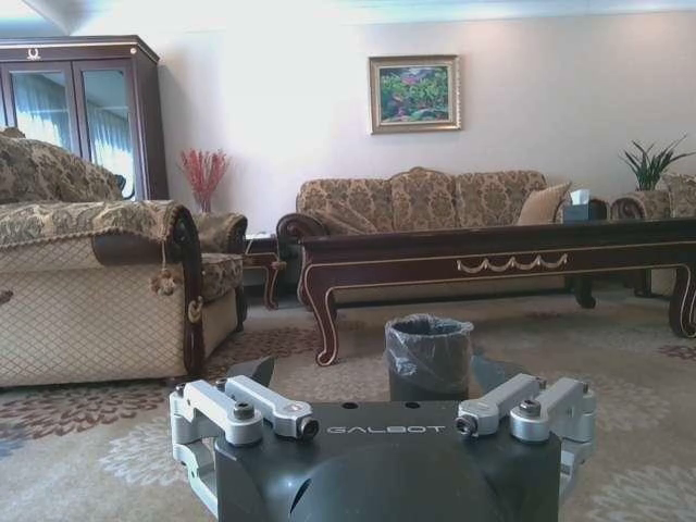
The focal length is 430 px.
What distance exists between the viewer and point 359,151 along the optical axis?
12.189ft

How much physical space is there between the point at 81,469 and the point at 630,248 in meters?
1.99

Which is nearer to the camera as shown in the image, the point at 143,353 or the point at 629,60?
the point at 143,353

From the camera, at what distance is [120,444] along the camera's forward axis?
112.8cm

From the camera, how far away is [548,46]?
12.151ft

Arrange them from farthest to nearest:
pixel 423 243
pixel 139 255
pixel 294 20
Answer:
pixel 294 20, pixel 423 243, pixel 139 255

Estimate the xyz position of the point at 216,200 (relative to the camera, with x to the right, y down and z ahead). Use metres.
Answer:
(-1.147, -0.575, 3.692)

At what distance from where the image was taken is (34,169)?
1.61 m

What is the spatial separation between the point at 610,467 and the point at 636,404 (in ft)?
1.27

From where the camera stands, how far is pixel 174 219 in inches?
54.69

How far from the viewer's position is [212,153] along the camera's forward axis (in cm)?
365.4

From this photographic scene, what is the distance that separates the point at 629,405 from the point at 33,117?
4.08m

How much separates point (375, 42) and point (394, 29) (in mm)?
194

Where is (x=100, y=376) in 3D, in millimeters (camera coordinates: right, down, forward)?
(-873, 384, 1489)

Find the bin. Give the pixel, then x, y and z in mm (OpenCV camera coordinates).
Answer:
[429, 356], at (196, 220, 1060)

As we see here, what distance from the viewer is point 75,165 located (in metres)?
1.94

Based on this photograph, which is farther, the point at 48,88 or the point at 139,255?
the point at 48,88

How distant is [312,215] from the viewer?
9.562 feet
